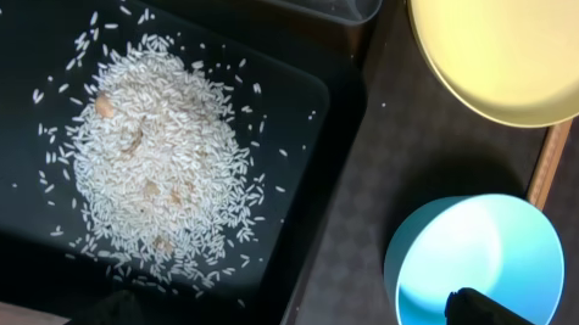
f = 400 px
The distance between the camera and the point at (491, 180) comes out to 29.2 centimetres.
From the viewpoint of this photo, the point at (378, 11) is 26.2 centimetres away.
The point at (460, 236) is more remote from the camera than the point at (131, 26) by 5.6 centimetres.
